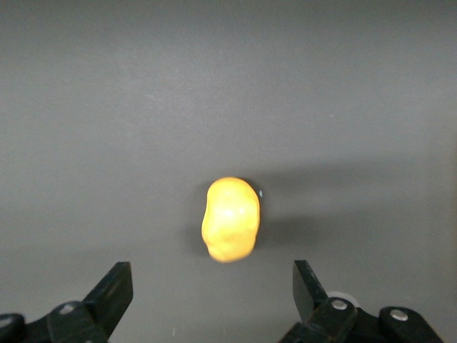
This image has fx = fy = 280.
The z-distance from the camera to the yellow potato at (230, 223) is 11.2 inches.
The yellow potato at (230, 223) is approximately 2.3 inches in width.
